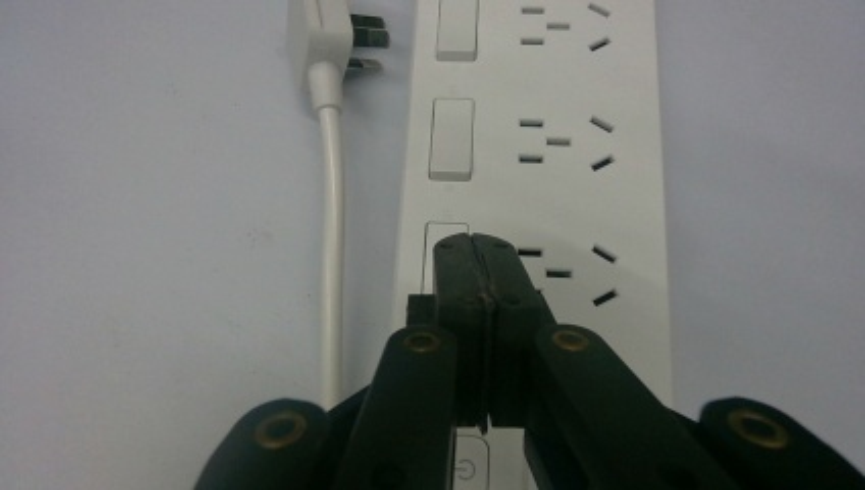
If I'm looking through this camera, how far away is the switch at pixel (451, 137), in m?
Answer: 0.147 m.
Looking at the picture, what's the actual width of the switch at pixel (451, 137), in m?
Answer: 0.014 m.
What depth does the camera see the power strip at pixel (535, 168) at, in m?
Answer: 0.144 m.
